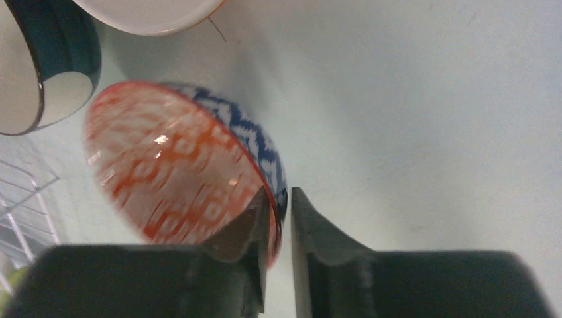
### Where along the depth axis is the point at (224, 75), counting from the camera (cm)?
17.9 cm.

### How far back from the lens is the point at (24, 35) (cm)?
13.7 cm.

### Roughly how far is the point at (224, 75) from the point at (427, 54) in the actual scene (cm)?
11.5 cm.

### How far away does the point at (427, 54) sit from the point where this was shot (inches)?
5.4 in.

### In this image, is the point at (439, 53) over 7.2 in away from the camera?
No.

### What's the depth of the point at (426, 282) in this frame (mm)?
31 mm.

